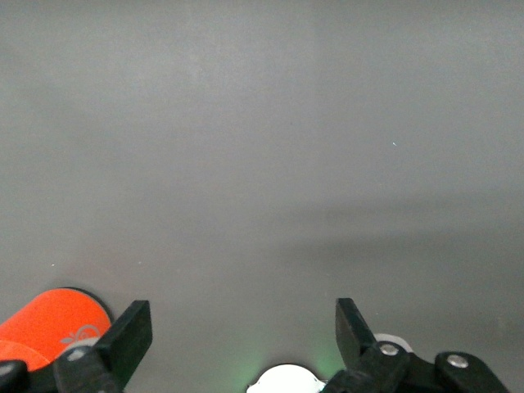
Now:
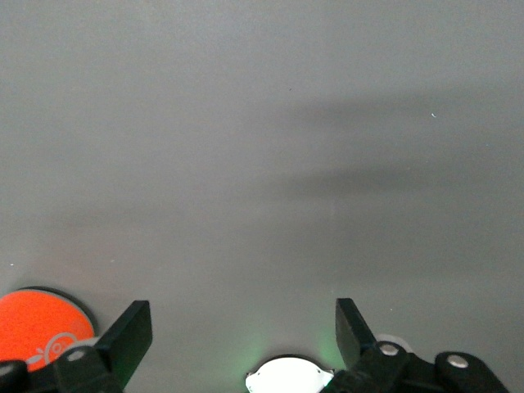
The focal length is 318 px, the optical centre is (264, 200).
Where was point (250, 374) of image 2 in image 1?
[250, 386]
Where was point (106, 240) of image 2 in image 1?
[136, 243]
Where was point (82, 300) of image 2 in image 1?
[105, 302]
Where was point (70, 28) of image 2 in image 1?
[140, 79]
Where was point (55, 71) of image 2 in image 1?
[123, 107]
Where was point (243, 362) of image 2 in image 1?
[244, 371]
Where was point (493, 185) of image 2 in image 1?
[446, 200]
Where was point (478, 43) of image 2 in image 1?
[419, 97]
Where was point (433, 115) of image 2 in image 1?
[394, 145]
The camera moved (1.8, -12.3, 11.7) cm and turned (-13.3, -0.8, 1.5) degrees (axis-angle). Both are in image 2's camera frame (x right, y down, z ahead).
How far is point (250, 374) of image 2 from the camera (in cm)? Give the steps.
In image 1: (250, 386)
Lens distortion: small
With the camera's turn undone = (250, 386) rotated by (13.3, 0.8, -1.5) degrees = (259, 298)
Shift in y = 298 - 374 = -76 px
Pixels from centre = 298 - 200 = 98 px
Depth = (focal length · move down - pixels from centre · move ahead) / shift = (318 · (-12.3) - 98 · 11.7) / (-76) = (-3911.4 - 1146.6) / (-76) = -5058 / (-76) = 66.6 cm
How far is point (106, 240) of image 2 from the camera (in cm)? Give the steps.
In image 1: (136, 243)
Lens distortion: small
With the camera's turn undone = (136, 243) rotated by (13.3, 0.8, -1.5) degrees = (142, 172)
Shift in y = 172 - 240 = -68 px
Pixels from centre = 172 - 200 = -28 px
Depth = (focal length · move down - pixels from centre · move ahead) / shift = (318 · (-12.3) - (-28) · 11.7) / (-68) = (-3911.4 - (-327.6)) / (-68) = -3583.8 / (-68) = 52.7 cm
